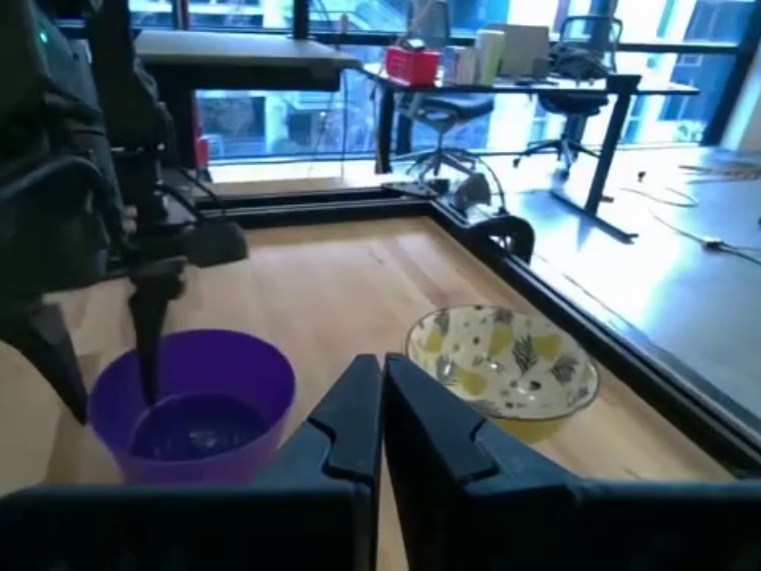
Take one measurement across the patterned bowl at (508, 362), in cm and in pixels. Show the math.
Actual size ~ 11.0 cm
Edges: (439, 310), (575, 412)
Apparent size = sqrt((575 - 439)**2 + (412 - 310)**2) = 170 px
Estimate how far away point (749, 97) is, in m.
4.391
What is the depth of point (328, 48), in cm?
118.9
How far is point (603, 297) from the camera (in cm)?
230.7
